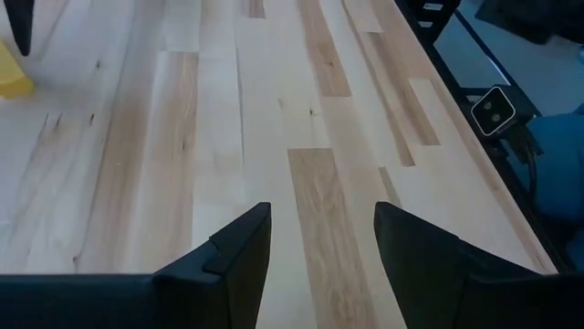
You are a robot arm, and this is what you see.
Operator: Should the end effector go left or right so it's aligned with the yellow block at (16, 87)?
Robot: Left
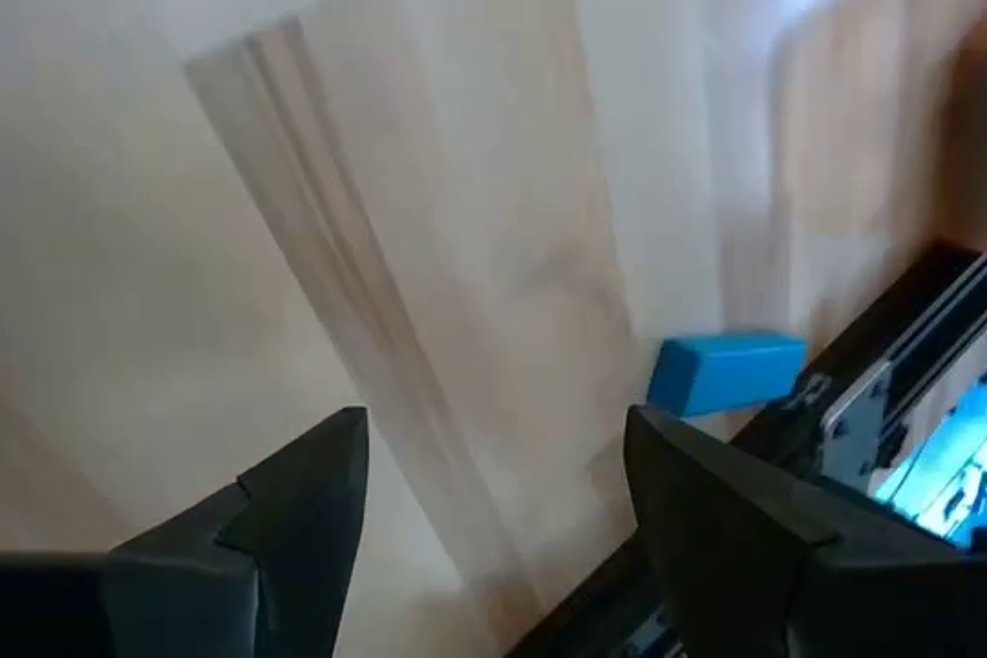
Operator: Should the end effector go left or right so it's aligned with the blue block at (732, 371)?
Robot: Right
